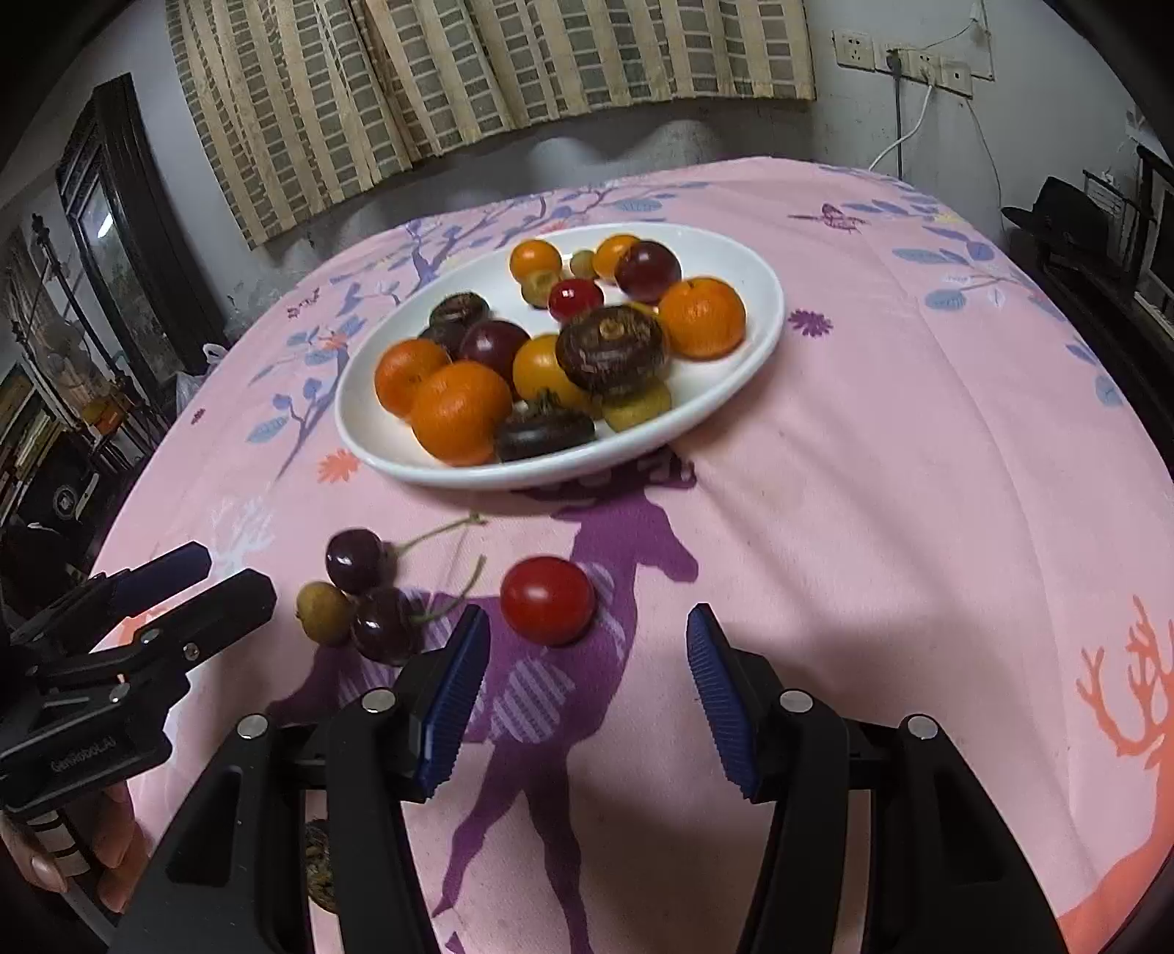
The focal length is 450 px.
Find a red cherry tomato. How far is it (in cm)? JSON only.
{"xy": [547, 599], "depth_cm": 13.7}
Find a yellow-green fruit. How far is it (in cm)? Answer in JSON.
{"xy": [322, 613], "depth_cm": 15.5}
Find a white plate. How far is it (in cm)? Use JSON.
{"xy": [763, 293], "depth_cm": 20.6}
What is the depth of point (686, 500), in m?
0.173
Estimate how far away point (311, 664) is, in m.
0.160
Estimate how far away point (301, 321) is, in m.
0.429
